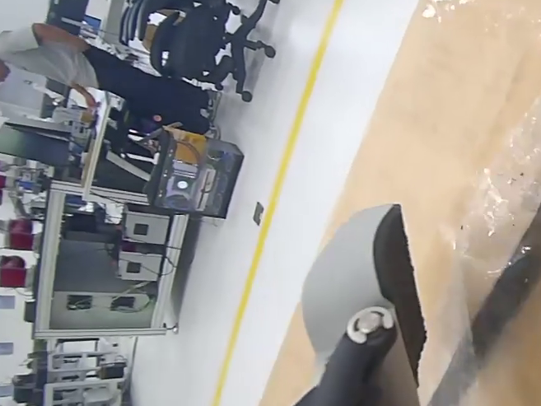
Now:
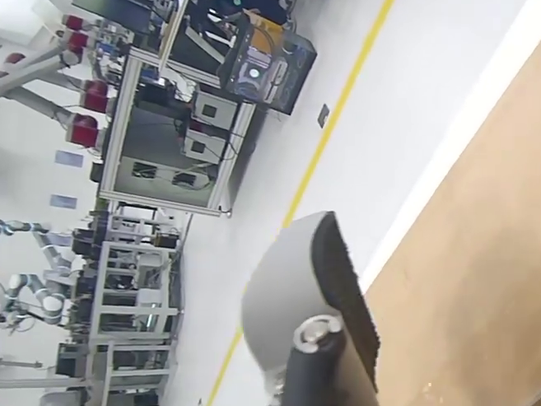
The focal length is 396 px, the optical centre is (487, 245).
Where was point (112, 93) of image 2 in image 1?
[37, 228]
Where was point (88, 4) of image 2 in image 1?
[4, 146]
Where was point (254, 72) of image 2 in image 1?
[182, 183]
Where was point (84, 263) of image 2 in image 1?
out of view
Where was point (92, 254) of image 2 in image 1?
[35, 400]
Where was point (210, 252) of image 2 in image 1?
[161, 374]
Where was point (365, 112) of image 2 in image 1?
[299, 203]
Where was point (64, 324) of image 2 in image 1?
out of view
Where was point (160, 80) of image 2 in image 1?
[87, 206]
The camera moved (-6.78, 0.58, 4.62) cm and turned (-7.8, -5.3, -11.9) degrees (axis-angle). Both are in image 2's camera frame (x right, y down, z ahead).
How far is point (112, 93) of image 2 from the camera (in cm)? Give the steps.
Same point in image 1: (37, 228)
Lens distortion: too large to triangulate
Estimated depth ≈ 295.6 cm
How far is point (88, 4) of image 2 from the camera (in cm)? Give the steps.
Same point in image 1: (4, 146)
Lens distortion: too large to triangulate
Estimated depth ≈ 194.2 cm
